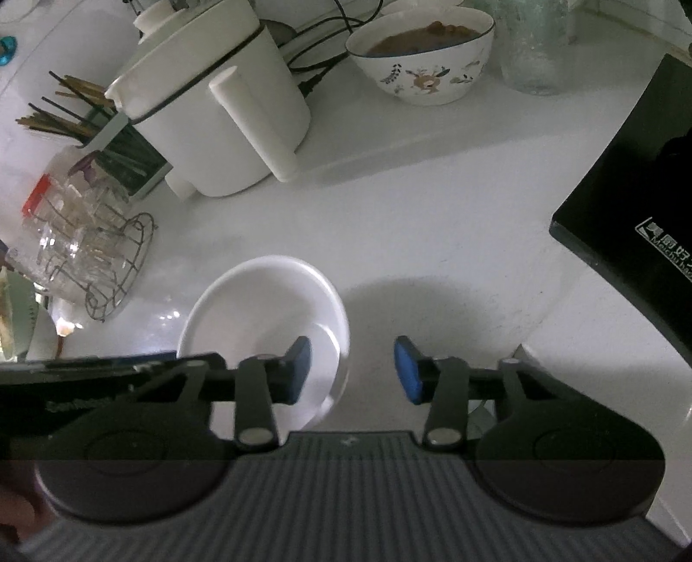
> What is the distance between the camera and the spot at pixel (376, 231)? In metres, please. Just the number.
0.231
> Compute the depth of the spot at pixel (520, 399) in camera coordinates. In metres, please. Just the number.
0.065
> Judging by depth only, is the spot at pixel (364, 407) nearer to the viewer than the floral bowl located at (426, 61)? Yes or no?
yes
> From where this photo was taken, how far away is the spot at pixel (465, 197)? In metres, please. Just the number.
0.219
